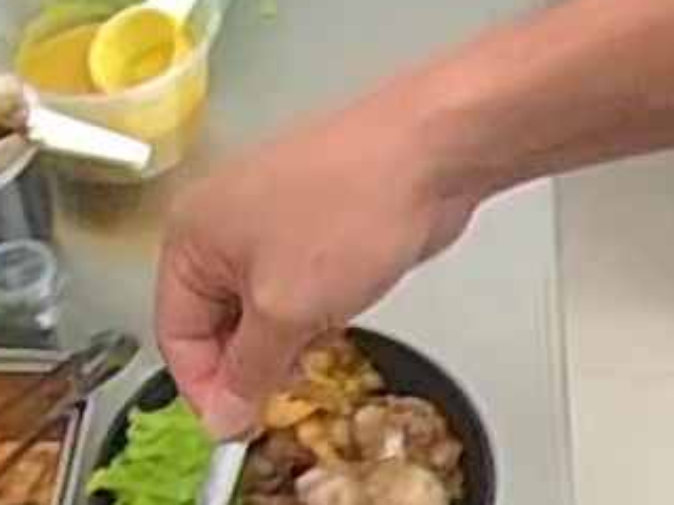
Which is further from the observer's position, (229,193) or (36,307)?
(36,307)

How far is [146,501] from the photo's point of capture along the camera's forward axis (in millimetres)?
593

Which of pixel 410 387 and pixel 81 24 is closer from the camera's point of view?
pixel 410 387

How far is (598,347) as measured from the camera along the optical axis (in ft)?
5.353

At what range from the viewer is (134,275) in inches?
33.52

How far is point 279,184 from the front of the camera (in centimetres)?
40.3

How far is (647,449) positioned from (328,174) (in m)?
1.386

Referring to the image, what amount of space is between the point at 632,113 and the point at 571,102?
0.071ft

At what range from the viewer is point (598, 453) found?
1.699 metres

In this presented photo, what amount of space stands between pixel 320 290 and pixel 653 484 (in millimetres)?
1403

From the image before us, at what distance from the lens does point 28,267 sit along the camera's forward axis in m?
0.652

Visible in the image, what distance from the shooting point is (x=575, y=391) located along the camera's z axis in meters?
1.630

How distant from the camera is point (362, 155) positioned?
1.325ft

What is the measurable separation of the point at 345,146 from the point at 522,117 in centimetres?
5.5

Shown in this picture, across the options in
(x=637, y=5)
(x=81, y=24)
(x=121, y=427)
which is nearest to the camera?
(x=637, y=5)

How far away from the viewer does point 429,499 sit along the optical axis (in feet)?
1.961

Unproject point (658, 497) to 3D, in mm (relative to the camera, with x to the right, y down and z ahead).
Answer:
(427, 326, 1723)

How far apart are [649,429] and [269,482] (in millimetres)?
1158

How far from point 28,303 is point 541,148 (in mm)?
318

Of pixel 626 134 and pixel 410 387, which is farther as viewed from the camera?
pixel 410 387

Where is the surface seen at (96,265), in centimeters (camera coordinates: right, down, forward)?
(-15.0, 0.8, 84.0)

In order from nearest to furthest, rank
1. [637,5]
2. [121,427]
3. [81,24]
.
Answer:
[637,5], [121,427], [81,24]

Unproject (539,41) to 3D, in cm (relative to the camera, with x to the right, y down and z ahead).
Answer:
(6.1, -6.3, 39.4)
